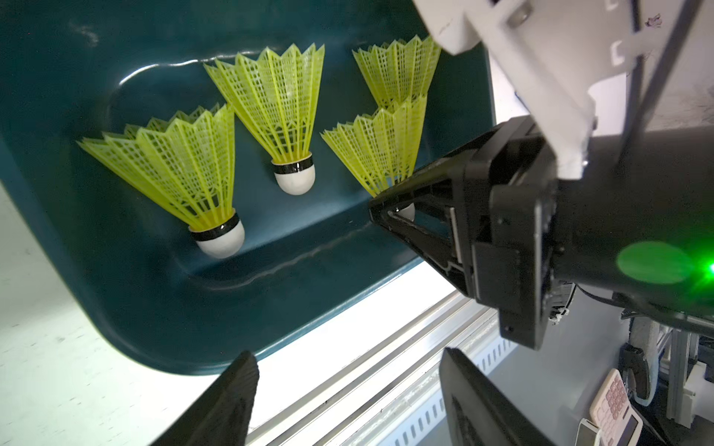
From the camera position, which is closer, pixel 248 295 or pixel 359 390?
pixel 248 295

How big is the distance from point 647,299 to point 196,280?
0.21 m

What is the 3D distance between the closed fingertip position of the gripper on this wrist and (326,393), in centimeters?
15.5

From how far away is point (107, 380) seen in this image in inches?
5.81

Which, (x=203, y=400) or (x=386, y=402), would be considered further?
(x=386, y=402)

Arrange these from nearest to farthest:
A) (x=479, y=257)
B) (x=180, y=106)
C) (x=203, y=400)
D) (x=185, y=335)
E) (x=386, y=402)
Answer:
(x=203, y=400), (x=479, y=257), (x=185, y=335), (x=180, y=106), (x=386, y=402)

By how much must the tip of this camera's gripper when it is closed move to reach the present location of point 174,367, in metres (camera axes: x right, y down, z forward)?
(-0.074, 0.007, 0.008)

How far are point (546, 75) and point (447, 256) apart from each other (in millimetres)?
81

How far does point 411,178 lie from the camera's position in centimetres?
13.4

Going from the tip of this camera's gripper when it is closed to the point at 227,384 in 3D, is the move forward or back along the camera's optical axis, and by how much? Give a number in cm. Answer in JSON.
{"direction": "back", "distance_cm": 2.0}

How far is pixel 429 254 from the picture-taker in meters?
0.14

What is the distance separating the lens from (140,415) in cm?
15.7

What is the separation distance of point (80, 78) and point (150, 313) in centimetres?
10.6

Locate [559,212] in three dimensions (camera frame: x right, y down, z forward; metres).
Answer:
(0.079, -0.003, 0.095)

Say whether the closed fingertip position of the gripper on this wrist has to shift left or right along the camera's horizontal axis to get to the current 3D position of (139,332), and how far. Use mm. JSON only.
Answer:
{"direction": "left", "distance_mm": 88}

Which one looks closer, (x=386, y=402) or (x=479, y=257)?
(x=479, y=257)

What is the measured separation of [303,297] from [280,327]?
2.2cm

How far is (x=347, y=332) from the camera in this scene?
22.2cm

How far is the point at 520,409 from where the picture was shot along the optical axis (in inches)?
14.84

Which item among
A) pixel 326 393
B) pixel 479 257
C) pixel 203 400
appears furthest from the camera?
pixel 326 393

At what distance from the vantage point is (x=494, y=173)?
9.6 cm

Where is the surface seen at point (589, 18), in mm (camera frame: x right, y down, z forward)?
(70, -56, 73)

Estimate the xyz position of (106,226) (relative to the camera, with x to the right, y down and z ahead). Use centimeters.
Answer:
(-11.1, 0.3, 11.3)

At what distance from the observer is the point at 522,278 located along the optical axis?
90mm

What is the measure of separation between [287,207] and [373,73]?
0.350 ft

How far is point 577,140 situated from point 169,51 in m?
0.19

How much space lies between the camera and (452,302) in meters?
0.28
